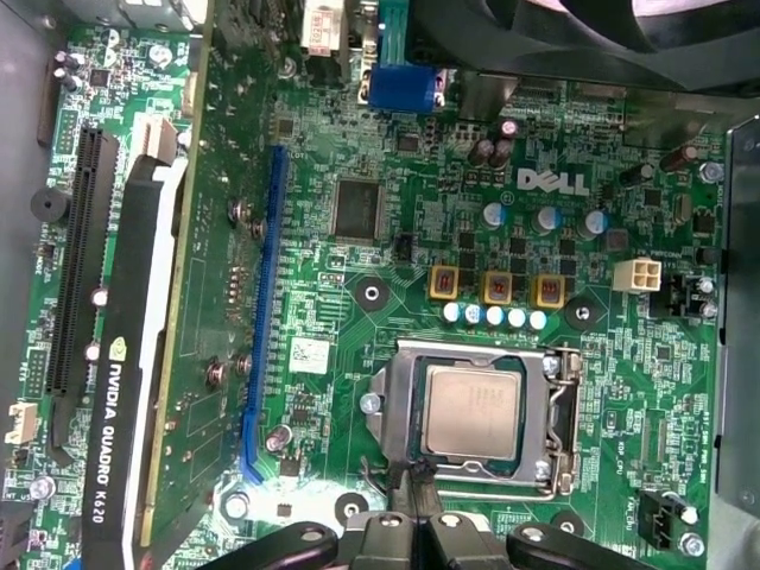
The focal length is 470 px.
**Question:** Knock the cpu into the graphics card at pixel column 131, row 358: which way does the graphics card at pixel column 131, row 358 go on camera, right or left?
[a] right
[b] left
**Answer:** [b] left

**Question:** First claim: the cpu is not nearer the camera than the graphics card at pixel column 131, row 358. Second claim: the graphics card at pixel column 131, row 358 is not nearer the camera than the cpu. Which is accurate, the second claim or the first claim?
[a] the first claim
[b] the second claim
**Answer:** [a] the first claim

**Question:** Which side border of the image, right or left, has more space between it and the graphics card at pixel column 131, row 358?
[a] right
[b] left
**Answer:** [a] right

**Question:** Is the strip of image to the left of the motherboard socket wider than the strip to its right?
[a] yes
[b] no
**Answer:** [a] yes

